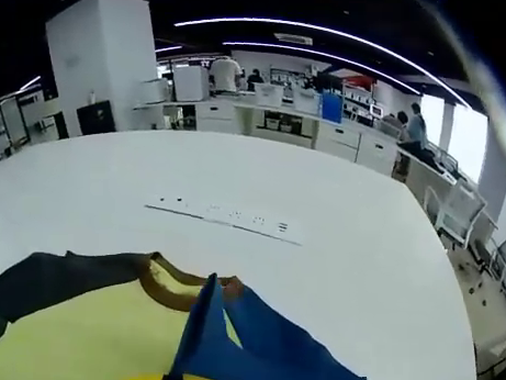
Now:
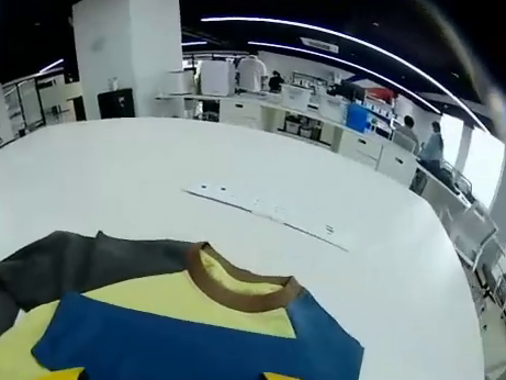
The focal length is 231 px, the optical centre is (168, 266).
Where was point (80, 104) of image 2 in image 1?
[61, 120]
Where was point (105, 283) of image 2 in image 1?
[71, 296]
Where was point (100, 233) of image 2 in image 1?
[68, 252]
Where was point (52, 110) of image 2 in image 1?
[35, 126]
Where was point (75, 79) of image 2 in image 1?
[54, 95]
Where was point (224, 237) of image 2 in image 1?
[177, 245]
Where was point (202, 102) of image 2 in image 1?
[181, 107]
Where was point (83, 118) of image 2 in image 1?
[65, 133]
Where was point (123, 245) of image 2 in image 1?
[86, 261]
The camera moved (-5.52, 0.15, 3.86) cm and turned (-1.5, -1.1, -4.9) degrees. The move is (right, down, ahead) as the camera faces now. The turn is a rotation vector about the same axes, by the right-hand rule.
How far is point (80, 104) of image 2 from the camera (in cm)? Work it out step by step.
Same point in image 1: (61, 120)
Lens distortion: too large to triangulate
Depth ~ 247.5 cm
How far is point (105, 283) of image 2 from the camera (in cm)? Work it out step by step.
Same point in image 1: (71, 296)
Lens distortion: too large to triangulate
Depth ~ 25.6 cm
